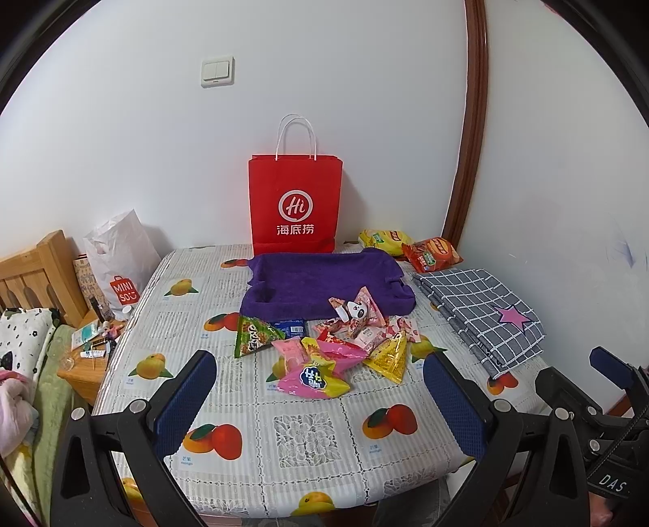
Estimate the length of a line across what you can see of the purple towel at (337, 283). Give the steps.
Actual size ≈ 33.0 cm
Endpoints: (249, 288), (401, 280)
Size in pixels = √((401 - 249)² + (288 - 280)²) = 152 px
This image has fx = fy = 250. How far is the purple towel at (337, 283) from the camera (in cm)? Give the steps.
Depth = focal length × actual size / size in pixels = 250 × 33.0 / 152 = 54.3 cm
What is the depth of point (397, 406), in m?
0.32
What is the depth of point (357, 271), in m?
0.63
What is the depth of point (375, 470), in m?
0.24
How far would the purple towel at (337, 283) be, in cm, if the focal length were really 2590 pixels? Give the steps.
Depth = focal length × actual size / size in pixels = 2590 × 33.0 / 152 = 562.3 cm
